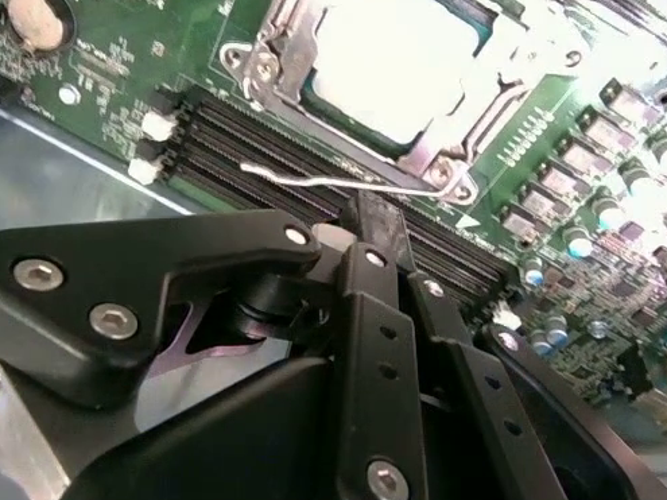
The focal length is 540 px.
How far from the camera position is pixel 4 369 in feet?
0.223

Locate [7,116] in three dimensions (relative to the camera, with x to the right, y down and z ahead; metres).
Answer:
(-0.127, -0.052, 0.206)

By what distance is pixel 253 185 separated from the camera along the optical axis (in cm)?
20.9

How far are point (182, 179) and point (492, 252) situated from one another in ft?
0.411

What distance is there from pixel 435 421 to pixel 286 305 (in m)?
0.038

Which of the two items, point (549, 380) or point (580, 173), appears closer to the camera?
point (549, 380)

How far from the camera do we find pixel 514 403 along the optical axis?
3.52 inches

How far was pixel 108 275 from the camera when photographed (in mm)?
77

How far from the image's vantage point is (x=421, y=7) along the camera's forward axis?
15.6cm

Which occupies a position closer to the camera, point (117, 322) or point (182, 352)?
point (117, 322)

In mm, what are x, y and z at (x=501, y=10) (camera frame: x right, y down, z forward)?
(49, -69, 155)

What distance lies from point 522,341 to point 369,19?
10.4cm

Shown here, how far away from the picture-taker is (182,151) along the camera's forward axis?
0.660 ft

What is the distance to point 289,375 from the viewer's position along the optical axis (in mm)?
82

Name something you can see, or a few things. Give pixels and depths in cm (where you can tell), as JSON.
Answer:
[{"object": "thin wire socket lever", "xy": [305, 179]}, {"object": "cpu", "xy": [399, 53], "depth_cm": 16.5}]

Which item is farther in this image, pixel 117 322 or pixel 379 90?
pixel 379 90

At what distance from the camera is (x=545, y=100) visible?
17.2 centimetres

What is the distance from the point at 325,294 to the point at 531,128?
10.7 centimetres
